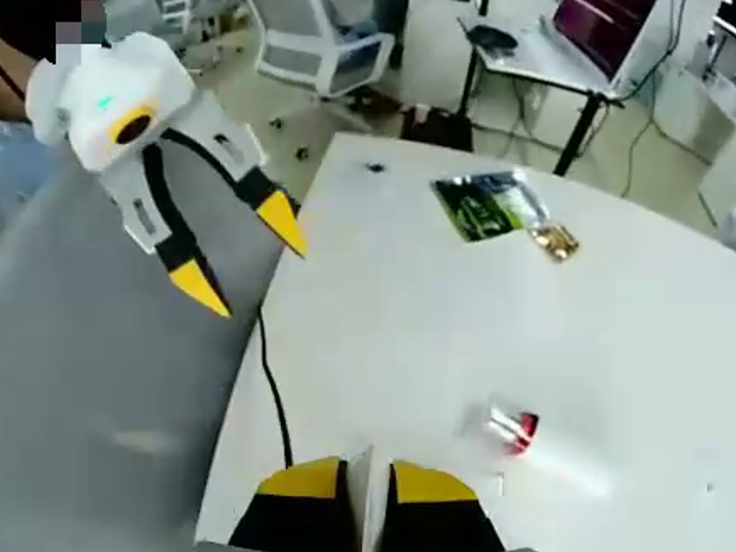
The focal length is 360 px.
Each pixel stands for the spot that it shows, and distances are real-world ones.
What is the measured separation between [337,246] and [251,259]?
96 millimetres

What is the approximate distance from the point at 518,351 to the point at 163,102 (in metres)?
0.36

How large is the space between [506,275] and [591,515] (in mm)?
281

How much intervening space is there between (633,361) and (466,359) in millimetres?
224

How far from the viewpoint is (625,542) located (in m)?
0.22

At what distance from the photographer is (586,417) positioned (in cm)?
29.6

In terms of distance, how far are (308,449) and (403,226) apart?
267mm

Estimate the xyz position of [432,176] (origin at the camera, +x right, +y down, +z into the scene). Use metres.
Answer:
(0.088, -0.137, 0.475)

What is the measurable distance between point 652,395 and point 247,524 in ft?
1.47

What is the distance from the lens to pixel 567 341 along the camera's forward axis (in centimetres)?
34.4

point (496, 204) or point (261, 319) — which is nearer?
point (261, 319)

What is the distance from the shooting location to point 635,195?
5.734 feet

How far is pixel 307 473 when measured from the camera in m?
0.09

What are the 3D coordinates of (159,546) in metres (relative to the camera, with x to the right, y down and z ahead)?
(-0.184, 0.234, 0.207)

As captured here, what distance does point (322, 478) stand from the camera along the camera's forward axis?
0.288 ft

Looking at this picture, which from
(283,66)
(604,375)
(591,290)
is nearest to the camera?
(604,375)

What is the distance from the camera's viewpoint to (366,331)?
0.34 metres

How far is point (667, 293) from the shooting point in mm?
396

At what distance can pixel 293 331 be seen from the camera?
335mm

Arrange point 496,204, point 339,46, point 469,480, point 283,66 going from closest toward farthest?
1. point 469,480
2. point 496,204
3. point 339,46
4. point 283,66

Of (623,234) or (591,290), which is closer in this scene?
(591,290)

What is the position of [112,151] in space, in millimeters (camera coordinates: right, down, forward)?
(-133, -68, 145)

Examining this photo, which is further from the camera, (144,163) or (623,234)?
(623,234)
